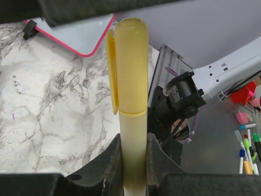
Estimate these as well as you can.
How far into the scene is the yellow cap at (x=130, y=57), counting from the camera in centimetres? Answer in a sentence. It's about 8.6cm away.
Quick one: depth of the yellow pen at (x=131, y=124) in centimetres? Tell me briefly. About 10.3cm from the camera.
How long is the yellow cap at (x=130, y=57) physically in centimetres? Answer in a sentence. My estimate is 4.2cm.
